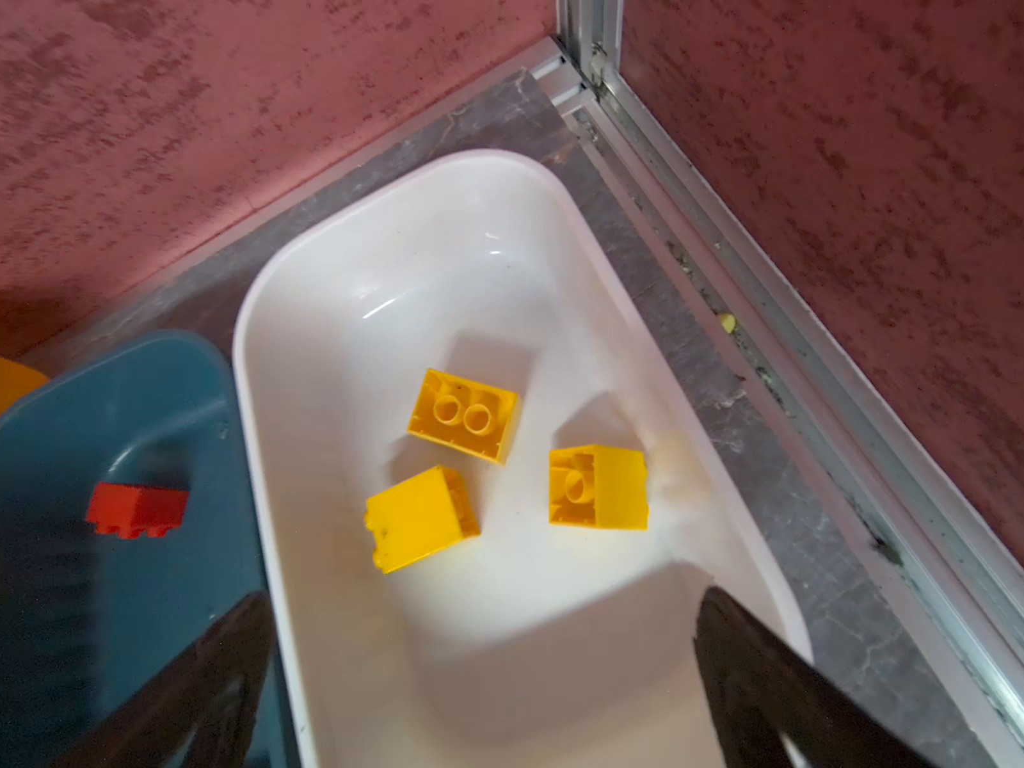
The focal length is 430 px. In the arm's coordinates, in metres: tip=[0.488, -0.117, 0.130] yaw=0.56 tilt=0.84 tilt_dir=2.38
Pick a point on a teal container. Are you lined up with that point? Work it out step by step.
Teal container: pixel (69, 609)
Where the gripper would land, going straight down: (536, 574)
Gap right in the picture ~ -0.256 m
Gap up in the picture ~ -0.020 m
Picture right, in the arm's axes = (cos(yaw), sin(yaw)) = (cos(0.56), sin(0.56)) = (0.847, 0.531)
Picture up, in the arm's axes = (-sin(yaw), cos(yaw)) = (-0.531, 0.847)
Move = gap right * picture right + gap up * picture up = -0.256 * (0.847, 0.531) + (-0.020) * (-0.531, 0.847) = (-0.206, -0.153) m
New position = tip + move = (0.488, -0.117) + (-0.206, -0.153) = (0.282, -0.270) m
Distance to move = sqrt((-0.206)**2 + (-0.153)**2) = 0.257 m
Lined up (within 0.02 m)? 0.257 >= 0.02, so no
